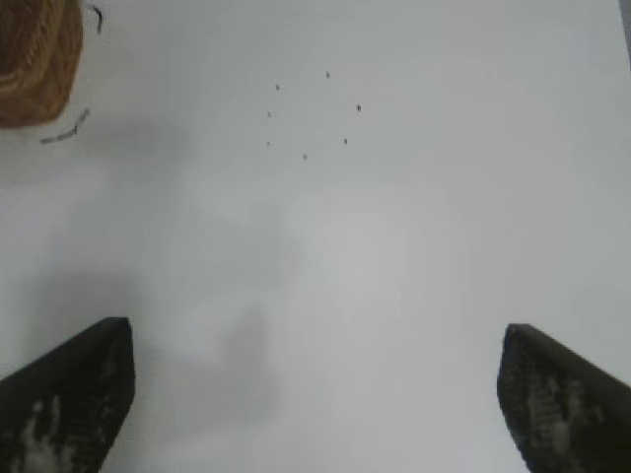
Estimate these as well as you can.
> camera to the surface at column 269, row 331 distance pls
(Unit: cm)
35.0 centimetres
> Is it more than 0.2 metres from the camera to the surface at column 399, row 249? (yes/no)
Yes
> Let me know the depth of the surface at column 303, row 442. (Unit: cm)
31.9 centimetres
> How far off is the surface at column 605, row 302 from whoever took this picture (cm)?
35.7 centimetres
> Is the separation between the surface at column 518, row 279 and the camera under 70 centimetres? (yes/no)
Yes
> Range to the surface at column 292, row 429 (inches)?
12.7 inches
